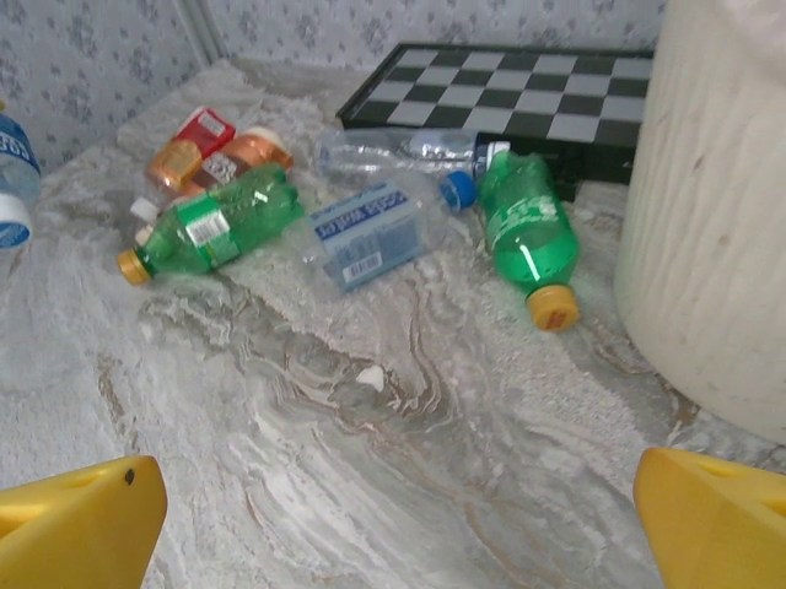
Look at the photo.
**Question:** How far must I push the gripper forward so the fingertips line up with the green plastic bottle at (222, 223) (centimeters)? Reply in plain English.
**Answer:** The approach-axis offset between the TCP and the green plastic bottle at (222, 223) is 31.7 centimeters.

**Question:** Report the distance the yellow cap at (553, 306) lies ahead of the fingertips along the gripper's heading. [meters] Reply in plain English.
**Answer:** The approach depth from the fingertips to the yellow cap at (553, 306) is about 0.203 meters.

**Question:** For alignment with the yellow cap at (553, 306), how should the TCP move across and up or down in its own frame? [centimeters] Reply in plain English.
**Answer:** The sideways and vertical offset from the gripper's axis to the yellow cap at (553, 306) is 10.1 centimeters to the right and 6.5 centimeters down.

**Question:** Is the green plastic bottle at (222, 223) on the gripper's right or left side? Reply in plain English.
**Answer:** With the gripper as reference, the green plastic bottle at (222, 223) sits to the left.

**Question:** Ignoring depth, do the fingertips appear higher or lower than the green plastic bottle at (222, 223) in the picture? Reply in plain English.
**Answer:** The fingertips are lower in the picture.

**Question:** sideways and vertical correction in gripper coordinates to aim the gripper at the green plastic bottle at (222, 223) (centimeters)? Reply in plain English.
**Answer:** To center the green plastic bottle at (222, 223) on the tool axis, the gripper moves 14.3 centimeters to the left and 4.4 centimeters down.

